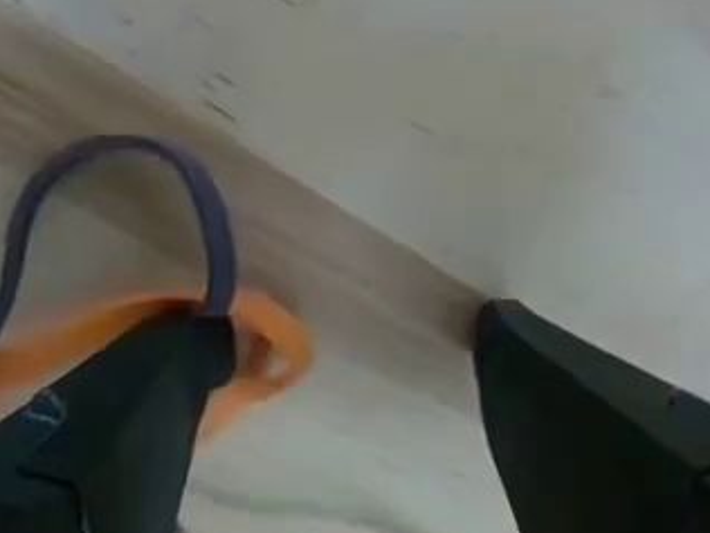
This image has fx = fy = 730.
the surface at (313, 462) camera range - 5 inches.
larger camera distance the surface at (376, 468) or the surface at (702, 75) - The surface at (376, 468).
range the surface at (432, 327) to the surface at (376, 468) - 1 inch.
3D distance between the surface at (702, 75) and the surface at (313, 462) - 3 inches.
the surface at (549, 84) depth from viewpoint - 4 inches.
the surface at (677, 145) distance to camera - 4 inches.
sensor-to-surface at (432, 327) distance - 4 inches.
